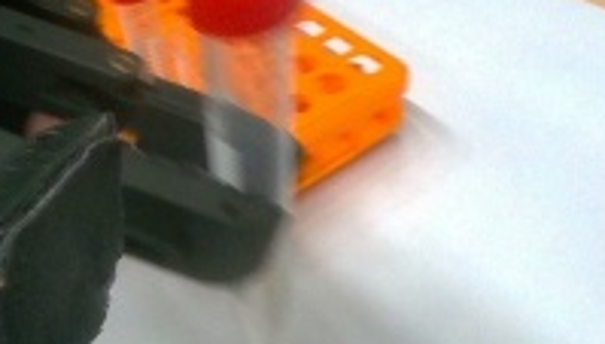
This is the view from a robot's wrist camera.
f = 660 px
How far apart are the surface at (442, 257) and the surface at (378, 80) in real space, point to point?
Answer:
8.8 cm
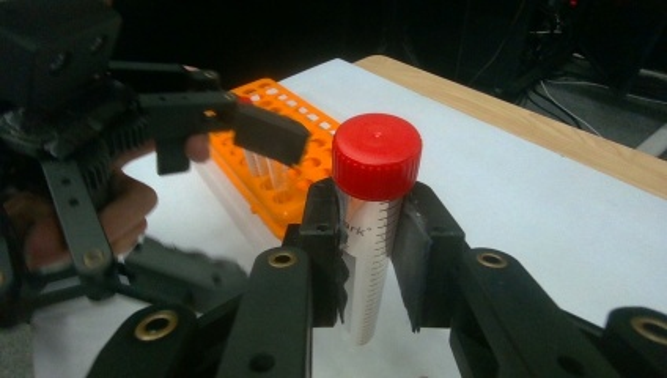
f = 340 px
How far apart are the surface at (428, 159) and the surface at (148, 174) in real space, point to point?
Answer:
33.2 cm
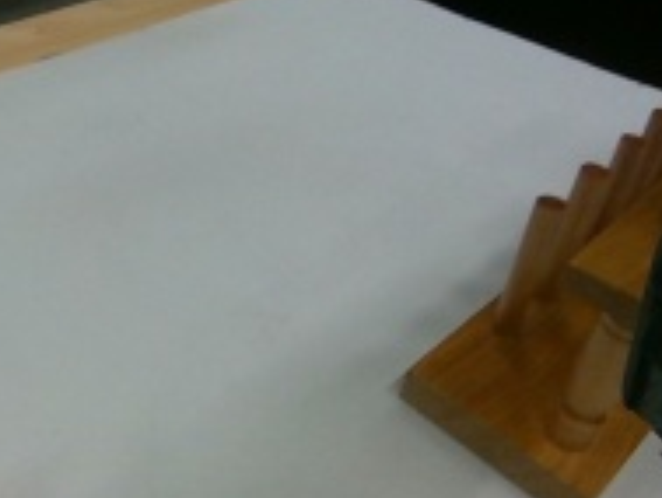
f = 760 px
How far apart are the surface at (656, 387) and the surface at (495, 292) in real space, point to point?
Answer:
25.2 cm
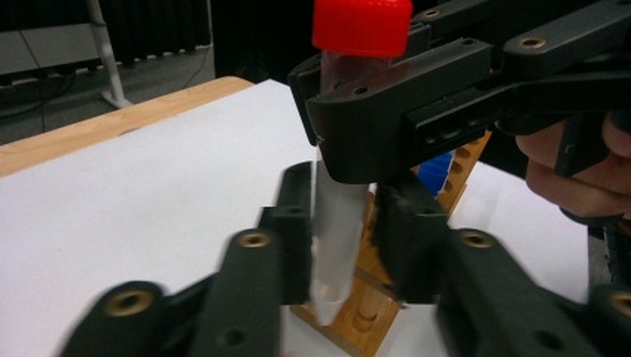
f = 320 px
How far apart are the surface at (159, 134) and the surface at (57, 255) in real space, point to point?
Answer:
18.8 cm
